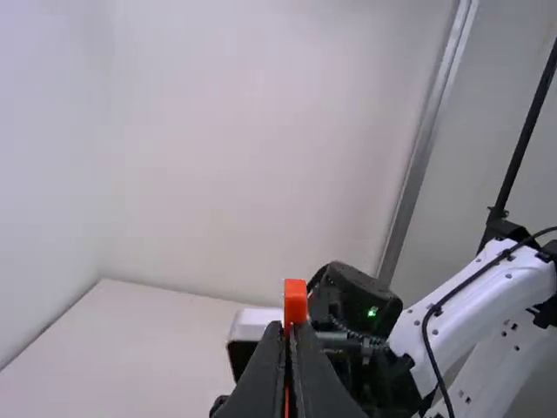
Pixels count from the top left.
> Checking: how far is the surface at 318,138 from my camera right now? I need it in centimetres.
Approximately 87.8 cm.
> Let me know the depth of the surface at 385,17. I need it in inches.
Approximately 31.4 in.
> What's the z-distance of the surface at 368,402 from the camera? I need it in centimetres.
Approximately 27.9 cm.
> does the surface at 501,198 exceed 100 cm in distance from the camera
No.
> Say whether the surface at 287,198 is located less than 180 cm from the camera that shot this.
Yes.
